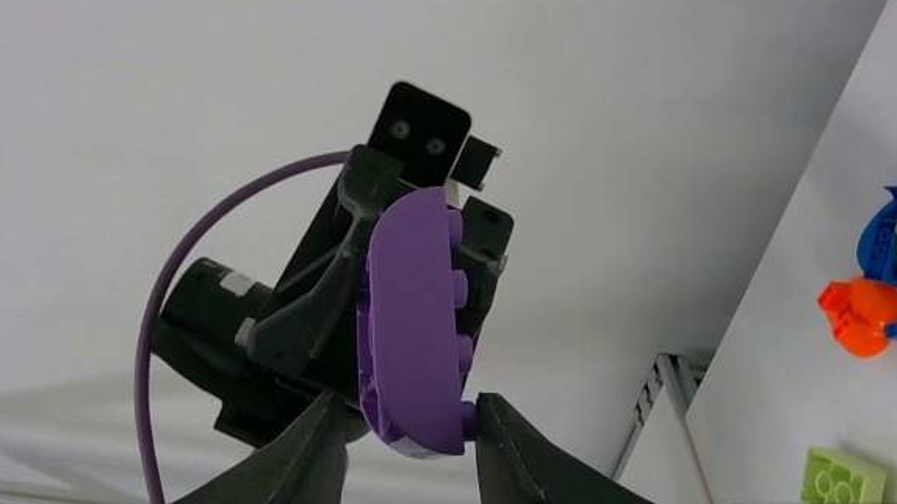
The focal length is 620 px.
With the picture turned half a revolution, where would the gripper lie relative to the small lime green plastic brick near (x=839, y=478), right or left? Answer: right
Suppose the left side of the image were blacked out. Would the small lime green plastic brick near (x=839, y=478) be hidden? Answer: no
